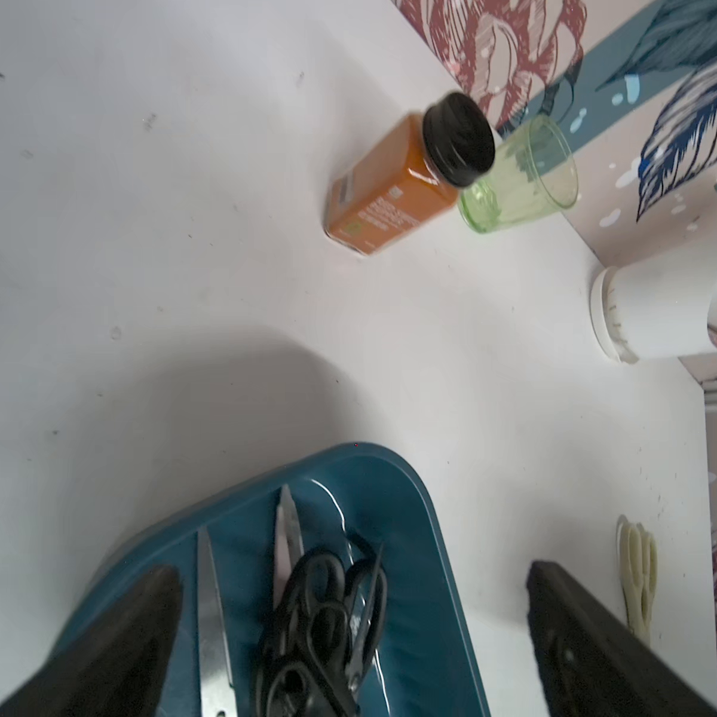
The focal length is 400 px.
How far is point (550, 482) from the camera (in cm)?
39.0
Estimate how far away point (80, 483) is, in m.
0.175
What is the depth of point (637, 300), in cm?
45.8
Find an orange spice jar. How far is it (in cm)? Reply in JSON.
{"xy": [432, 155], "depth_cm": 20.5}
